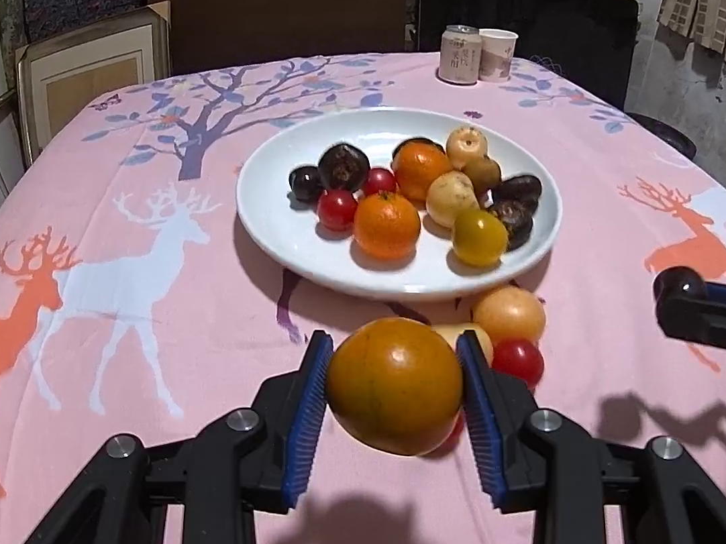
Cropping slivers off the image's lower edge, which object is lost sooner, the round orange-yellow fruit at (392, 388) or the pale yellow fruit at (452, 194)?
the round orange-yellow fruit
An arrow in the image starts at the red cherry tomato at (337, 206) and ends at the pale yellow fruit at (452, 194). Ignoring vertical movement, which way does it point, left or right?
right
